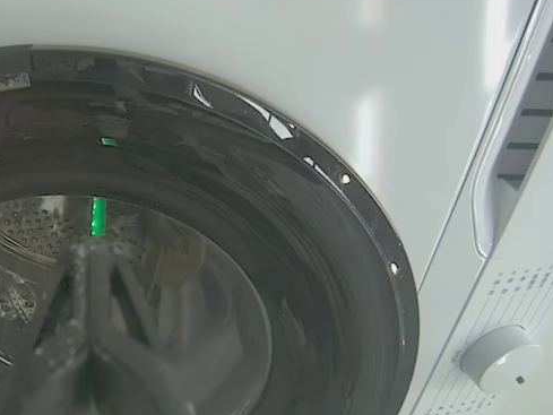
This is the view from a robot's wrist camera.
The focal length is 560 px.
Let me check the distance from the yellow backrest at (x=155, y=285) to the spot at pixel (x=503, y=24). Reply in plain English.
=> I can't answer that: there isn't a yellow backrest in the photo.
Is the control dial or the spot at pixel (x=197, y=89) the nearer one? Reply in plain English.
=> The spot at pixel (x=197, y=89), I think.
